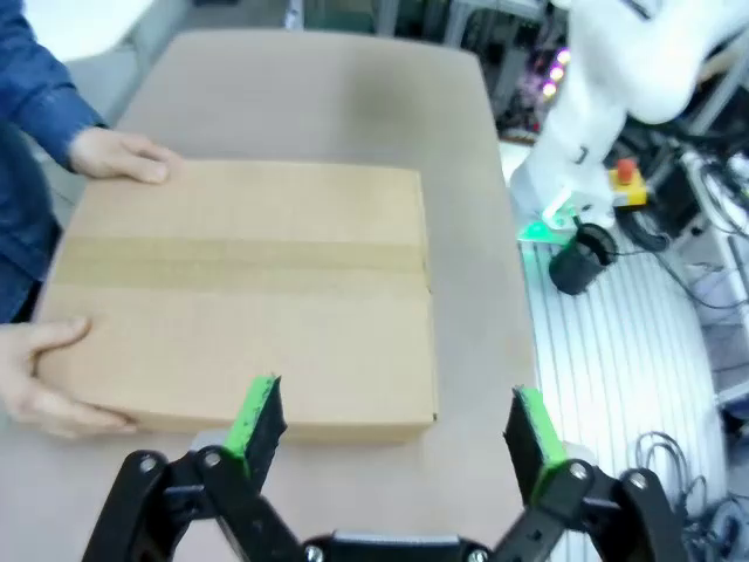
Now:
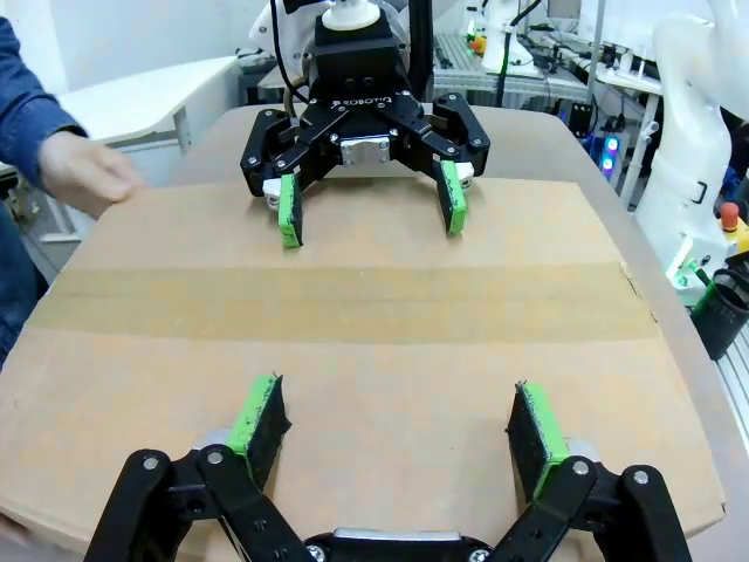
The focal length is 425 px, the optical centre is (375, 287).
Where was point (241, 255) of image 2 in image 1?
[185, 233]
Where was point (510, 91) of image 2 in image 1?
[459, 2]
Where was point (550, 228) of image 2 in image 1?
[380, 219]
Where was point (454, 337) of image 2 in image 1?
[297, 297]
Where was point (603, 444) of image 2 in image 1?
[361, 364]
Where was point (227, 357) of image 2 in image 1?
[180, 305]
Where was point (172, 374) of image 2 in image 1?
[152, 315]
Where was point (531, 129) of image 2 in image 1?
[444, 73]
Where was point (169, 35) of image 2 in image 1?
out of view
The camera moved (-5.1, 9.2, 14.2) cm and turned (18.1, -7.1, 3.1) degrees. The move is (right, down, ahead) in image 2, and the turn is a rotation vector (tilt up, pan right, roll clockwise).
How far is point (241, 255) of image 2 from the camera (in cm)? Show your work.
Match in image 1: (185, 233)
Lens distortion: too large to triangulate
Depth by eye ≈ 22.5 cm
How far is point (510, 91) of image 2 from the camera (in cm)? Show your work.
Match in image 1: (459, 2)
Lens distortion: too large to triangulate
Depth by eye ≈ 137.0 cm
